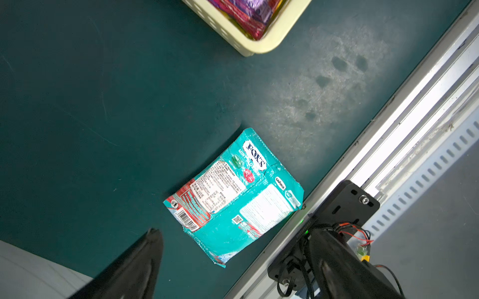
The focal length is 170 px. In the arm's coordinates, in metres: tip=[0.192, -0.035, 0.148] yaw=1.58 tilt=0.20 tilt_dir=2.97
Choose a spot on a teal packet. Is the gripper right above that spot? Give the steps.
Teal packet: pixel (245, 193)
Where the gripper would land: (233, 160)
Gap right in the picture ≈ 0.015 m
Gap up in the picture ≈ -0.042 m
Picture right, in the arm's axes = (cos(yaw), sin(yaw)) = (cos(1.58), sin(1.58)) = (-0.009, 1.000)
Picture up, in the arm's axes = (-sin(yaw), cos(yaw)) = (-1.000, -0.009)
Move = gap right * picture right + gap up * picture up = 0.015 * (-0.009, 1.000) + (-0.042) * (-1.000, -0.009) = (0.042, 0.015) m
New position = tip + move = (0.192, -0.035) + (0.042, 0.015) = (0.234, -0.020) m
Length of the move = sqrt(0.042^2 + 0.015^2) = 0.045 m
Lined up (within 0.02 m)? 0.045 >= 0.02, so no
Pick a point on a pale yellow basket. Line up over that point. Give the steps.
Pale yellow basket: pixel (248, 47)
Where the gripper would land: (233, 160)
Gap right in the picture ≈ 0.010 m
Gap up in the picture ≈ 0.105 m
Picture right, in the arm's axes = (cos(yaw), sin(yaw)) = (cos(1.58), sin(1.58)) = (-0.009, 1.000)
Picture up, in the arm's axes = (-sin(yaw), cos(yaw)) = (-1.000, -0.009)
Move = gap right * picture right + gap up * picture up = 0.010 * (-0.009, 1.000) + 0.105 * (-1.000, -0.009) = (-0.105, 0.009) m
New position = tip + move = (0.192, -0.035) + (-0.105, 0.009) = (0.087, -0.026) m
Length of the move = sqrt((-0.105)^2 + 0.009^2) = 0.105 m
Already lined up (within 0.02 m)? 0.105 >= 0.02, so no
